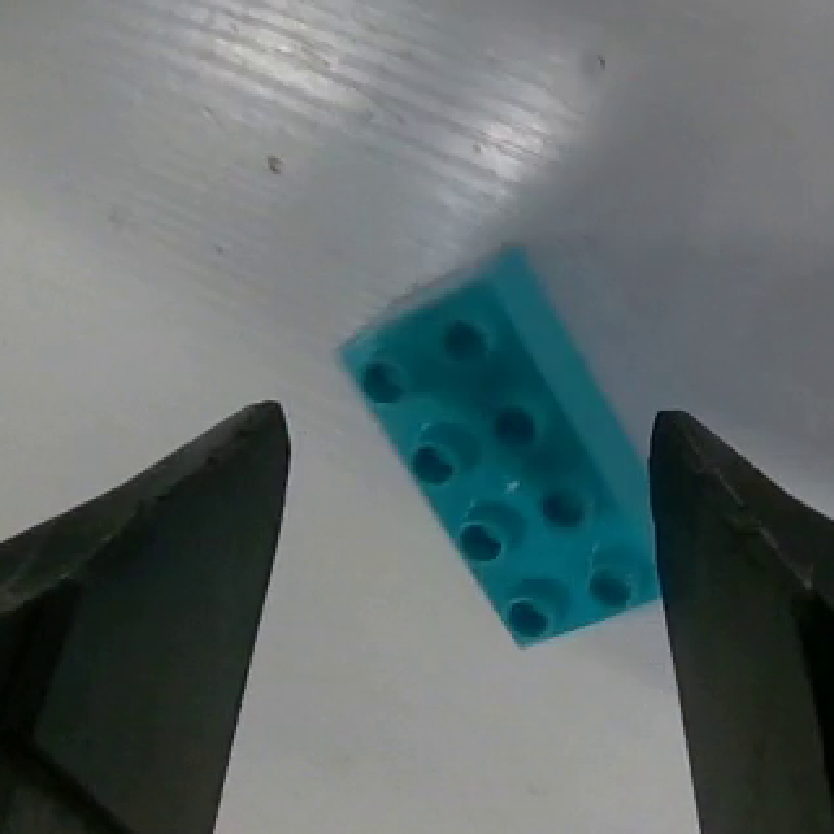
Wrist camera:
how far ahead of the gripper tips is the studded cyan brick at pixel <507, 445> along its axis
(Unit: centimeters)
1.0cm
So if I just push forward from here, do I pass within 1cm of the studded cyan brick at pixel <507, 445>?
Nope
